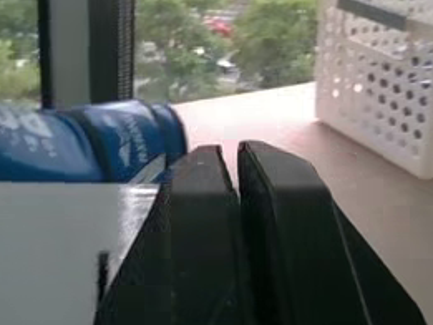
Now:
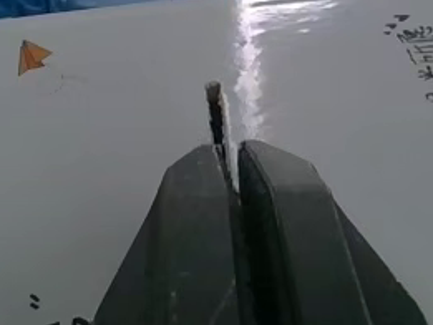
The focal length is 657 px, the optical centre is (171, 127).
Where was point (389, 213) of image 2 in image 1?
out of view
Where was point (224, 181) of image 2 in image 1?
on the gripper
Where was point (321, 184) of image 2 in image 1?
on the gripper
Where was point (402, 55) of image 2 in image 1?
hidden
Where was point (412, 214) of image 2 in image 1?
out of view
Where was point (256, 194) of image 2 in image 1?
on the gripper
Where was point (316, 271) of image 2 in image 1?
on the gripper
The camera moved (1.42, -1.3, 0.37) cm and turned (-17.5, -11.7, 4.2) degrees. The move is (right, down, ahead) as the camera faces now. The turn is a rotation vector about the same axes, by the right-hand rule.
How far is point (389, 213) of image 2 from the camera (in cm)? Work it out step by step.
In image 1: out of view, so can't triangulate
Estimated depth ≈ 11.6 cm
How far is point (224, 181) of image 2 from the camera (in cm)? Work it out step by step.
In image 1: it moves with the camera, so can't triangulate
Estimated depth ≈ 8.8 cm
